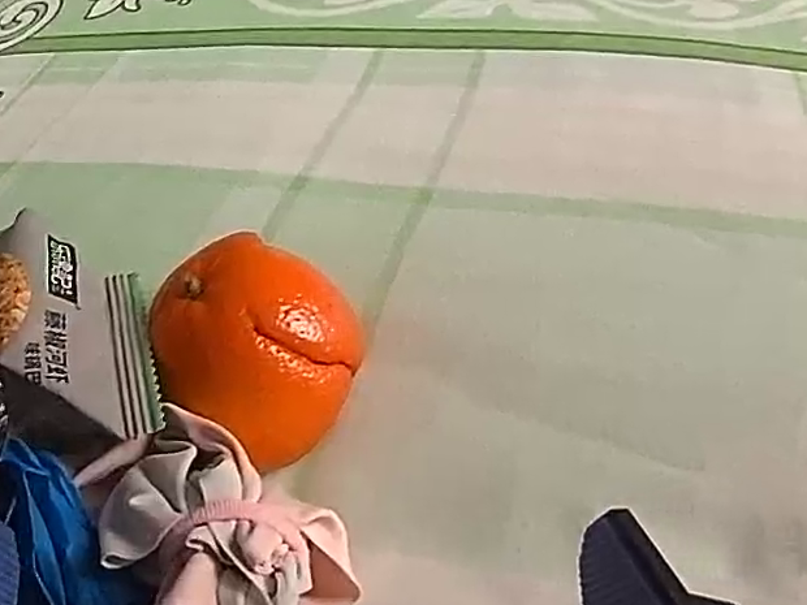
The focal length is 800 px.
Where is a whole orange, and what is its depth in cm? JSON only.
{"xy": [255, 338], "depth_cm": 18.9}
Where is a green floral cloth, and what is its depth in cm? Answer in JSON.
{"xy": [690, 210], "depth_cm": 22.6}
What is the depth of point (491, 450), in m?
0.19
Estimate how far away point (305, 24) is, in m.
0.36
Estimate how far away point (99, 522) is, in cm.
16.1
